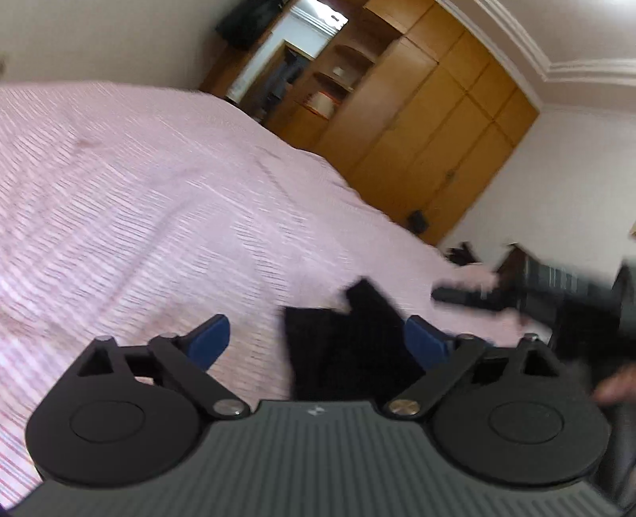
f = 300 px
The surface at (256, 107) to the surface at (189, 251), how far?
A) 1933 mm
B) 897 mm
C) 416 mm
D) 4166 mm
D)
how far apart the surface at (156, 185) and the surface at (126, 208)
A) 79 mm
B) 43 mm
A)
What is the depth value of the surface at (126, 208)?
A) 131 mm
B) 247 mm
B)
